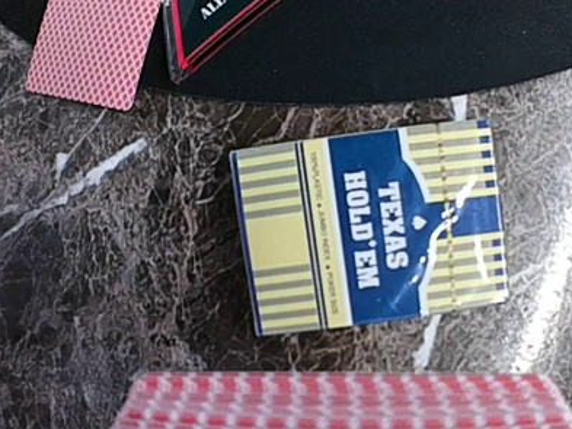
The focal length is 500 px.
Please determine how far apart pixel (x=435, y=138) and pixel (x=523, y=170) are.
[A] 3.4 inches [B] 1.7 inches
B
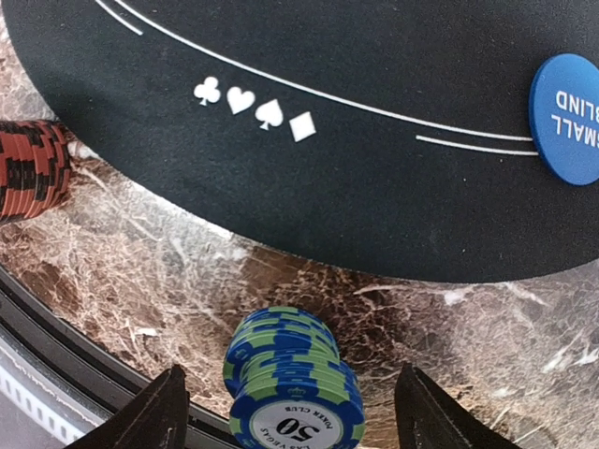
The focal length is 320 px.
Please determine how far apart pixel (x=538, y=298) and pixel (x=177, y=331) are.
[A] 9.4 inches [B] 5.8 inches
B
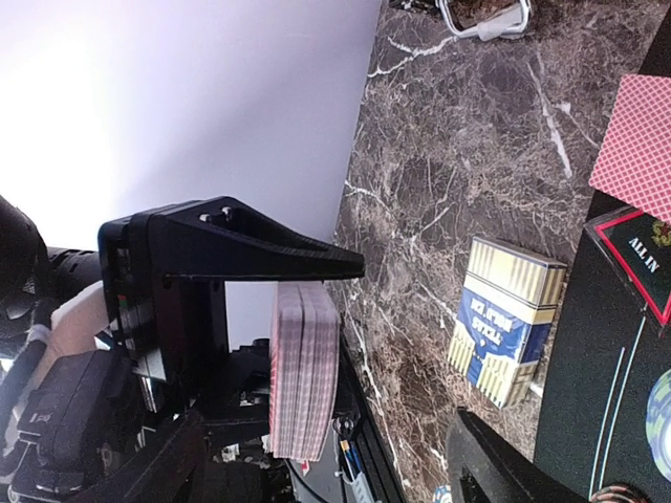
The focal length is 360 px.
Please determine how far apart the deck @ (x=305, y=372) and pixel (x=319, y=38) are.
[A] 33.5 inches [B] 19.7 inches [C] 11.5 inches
B
